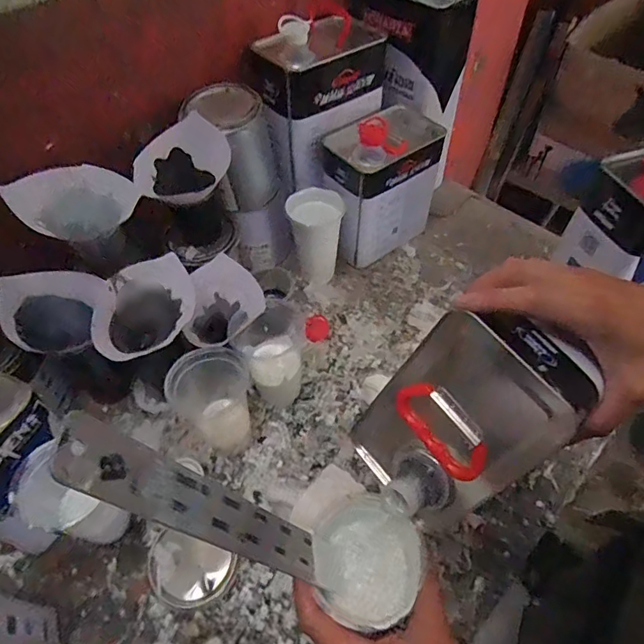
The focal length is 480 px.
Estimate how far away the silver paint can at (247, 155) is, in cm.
66.5
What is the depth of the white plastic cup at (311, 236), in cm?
74.2
